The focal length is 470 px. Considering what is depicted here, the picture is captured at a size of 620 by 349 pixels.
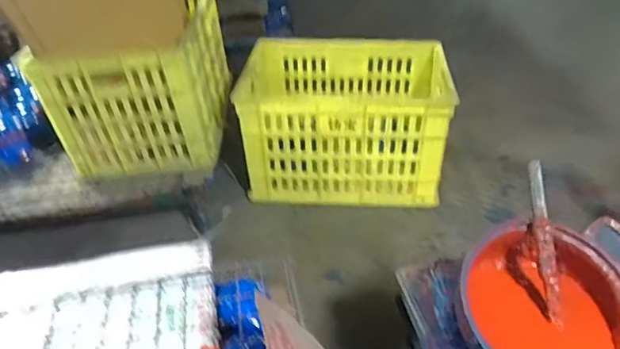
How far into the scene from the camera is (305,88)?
1419 millimetres

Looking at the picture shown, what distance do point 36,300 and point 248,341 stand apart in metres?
0.319

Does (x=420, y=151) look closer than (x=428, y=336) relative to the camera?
No

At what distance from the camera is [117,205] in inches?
43.74

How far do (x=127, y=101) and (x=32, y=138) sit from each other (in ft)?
1.242

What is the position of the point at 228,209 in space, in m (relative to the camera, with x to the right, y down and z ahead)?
(-0.211, 0.090, 1.215)

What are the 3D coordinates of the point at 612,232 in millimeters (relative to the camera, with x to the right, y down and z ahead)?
(378, 73, 585)

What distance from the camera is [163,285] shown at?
66.7cm

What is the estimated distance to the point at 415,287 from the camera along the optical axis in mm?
681

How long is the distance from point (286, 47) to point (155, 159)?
0.482 meters

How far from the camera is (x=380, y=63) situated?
133.7 cm

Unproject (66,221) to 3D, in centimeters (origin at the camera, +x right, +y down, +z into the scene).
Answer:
(-58.0, 11.3, 111.6)

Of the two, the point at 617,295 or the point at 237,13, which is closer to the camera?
the point at 617,295

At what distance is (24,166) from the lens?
1.183 m

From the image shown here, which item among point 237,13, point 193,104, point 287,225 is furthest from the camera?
point 237,13

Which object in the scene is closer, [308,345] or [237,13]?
[308,345]

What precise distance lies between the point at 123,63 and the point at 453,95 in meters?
0.740

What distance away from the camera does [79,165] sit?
1119 mm

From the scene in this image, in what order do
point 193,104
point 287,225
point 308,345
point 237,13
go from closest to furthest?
point 308,345 → point 193,104 → point 287,225 → point 237,13

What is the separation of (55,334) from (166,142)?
0.560 meters

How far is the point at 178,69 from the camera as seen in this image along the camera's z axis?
98.4 centimetres

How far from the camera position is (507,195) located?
135.8 centimetres

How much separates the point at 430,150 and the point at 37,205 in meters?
0.931
